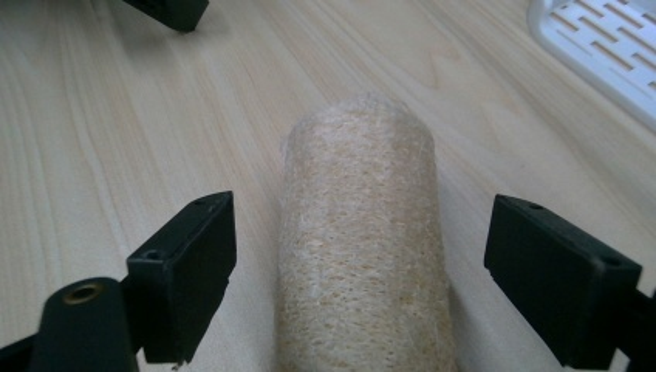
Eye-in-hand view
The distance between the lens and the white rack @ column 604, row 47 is 16.5 centimetres.
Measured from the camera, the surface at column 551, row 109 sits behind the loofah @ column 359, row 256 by 7.3 centimetres.
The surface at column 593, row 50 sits 16.5 centimetres from the camera.
